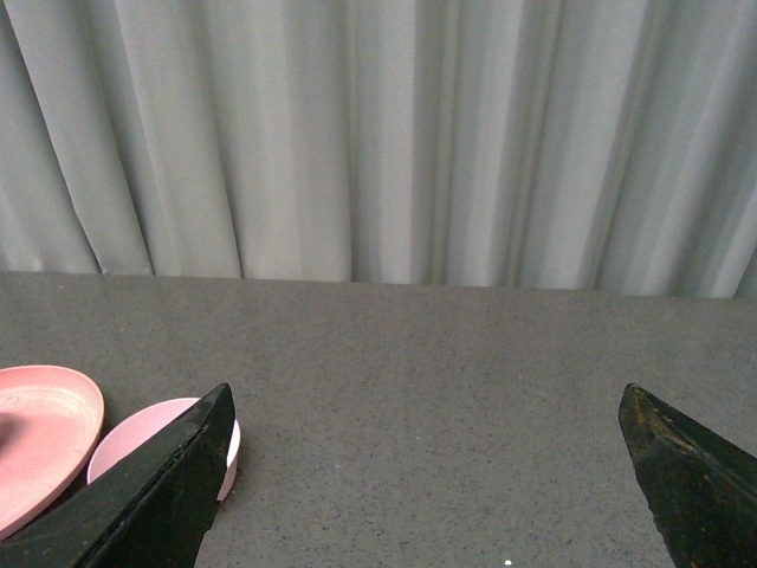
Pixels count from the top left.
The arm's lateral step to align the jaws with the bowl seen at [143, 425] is 229mm left.
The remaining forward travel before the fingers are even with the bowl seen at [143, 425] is 239mm.
